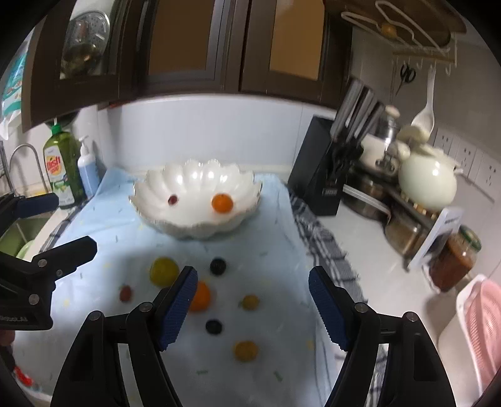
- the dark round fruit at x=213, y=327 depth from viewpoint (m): 0.21
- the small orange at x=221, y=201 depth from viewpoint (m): 0.41
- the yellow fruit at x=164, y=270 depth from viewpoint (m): 0.25
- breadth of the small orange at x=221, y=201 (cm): 5
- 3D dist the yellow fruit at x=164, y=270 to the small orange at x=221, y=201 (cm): 20
